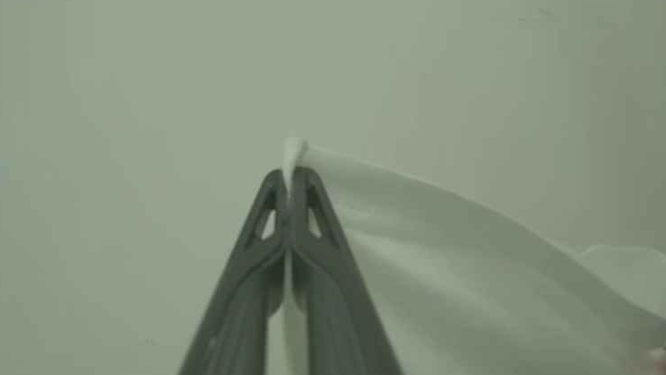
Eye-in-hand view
**Quick one: depth of the point at 444,164? A rough figure will do.**
That's 44 cm.

**How far apart, point to point, are the point at 163,253 and the point at 174,78? A rough figure will do.**
I get 15 cm.

**Camera distance of the point at 491,129? A rough figure will do.**
47 cm from the camera.

**Quick one: depth of the point at 371,69? A rough figure will do.**
44 cm or so.

